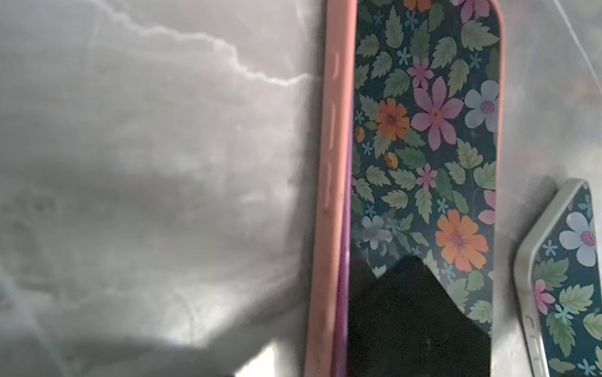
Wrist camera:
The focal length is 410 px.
Need depth of pixel (495, 361) from the camera. Reply in plain English. Depth: 0.179 metres.
Please identify which of pixel (518, 250) and pixel (282, 123) is nearest the camera. Reply in plain English. Looks like pixel (282, 123).
Find the distance between pixel (75, 177) and the camera. Reply in plain English. 0.078 metres or so.
Seen from the camera, which is farther off, pixel (81, 224) or pixel (237, 363)? Reply in plain English. It's pixel (237, 363).
How far off is pixel (416, 247) from whoever took this picture? Reply in plain English. I'd say 0.126 metres.
Work out how far pixel (282, 123) is from pixel (518, 250). Reply in plain English. My estimate is 0.132 metres.
